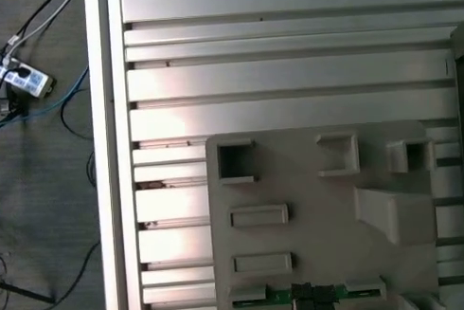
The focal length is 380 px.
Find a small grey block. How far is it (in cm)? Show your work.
Location: (264, 264)
Endpoints: (233, 267), (290, 262)
Size in pixels = sqrt((290 - 233)^2 + (267 - 262)^2) = 57 px
Physical size: about 5.4 cm
Depth = focal length * physical size / size in pixels = 380 * 5.4 / 57 = 36.0 cm
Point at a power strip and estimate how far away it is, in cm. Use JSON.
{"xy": [37, 83], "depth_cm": 115.8}
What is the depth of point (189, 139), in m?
0.37
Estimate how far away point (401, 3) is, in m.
0.38
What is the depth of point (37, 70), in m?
1.17
